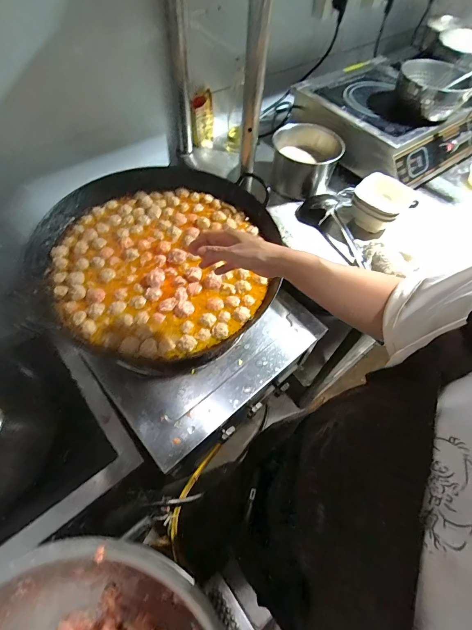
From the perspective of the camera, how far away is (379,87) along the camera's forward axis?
86.3 centimetres

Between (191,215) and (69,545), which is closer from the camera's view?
(69,545)

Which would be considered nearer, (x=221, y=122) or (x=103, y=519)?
(x=103, y=519)

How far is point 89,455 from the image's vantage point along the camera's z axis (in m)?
0.814

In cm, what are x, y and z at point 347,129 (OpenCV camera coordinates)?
(27.3, -45.3, 77.7)

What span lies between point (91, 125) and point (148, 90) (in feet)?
0.567

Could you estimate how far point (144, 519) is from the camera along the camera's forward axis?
0.830 metres

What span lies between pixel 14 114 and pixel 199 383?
76.7 cm

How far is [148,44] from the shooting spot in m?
0.695

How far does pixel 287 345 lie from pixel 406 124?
0.632 m

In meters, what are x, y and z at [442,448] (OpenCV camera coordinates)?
(0.137, 0.089, 0.211)

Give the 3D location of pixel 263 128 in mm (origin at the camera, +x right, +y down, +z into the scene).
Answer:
(96, -655, 1115)

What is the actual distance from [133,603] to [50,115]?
984mm

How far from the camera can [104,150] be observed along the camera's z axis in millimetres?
863

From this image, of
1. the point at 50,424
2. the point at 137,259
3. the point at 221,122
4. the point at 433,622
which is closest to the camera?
the point at 433,622

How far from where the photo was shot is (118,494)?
81.9 centimetres

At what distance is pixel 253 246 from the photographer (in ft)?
1.388

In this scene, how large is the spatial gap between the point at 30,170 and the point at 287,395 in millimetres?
1148

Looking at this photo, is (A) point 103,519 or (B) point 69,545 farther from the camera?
(A) point 103,519

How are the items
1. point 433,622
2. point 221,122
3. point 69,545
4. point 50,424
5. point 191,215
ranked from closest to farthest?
point 433,622
point 69,545
point 191,215
point 50,424
point 221,122

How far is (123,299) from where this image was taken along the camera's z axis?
590 millimetres

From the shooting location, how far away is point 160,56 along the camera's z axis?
71.9 cm

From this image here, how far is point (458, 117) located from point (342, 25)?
491 mm
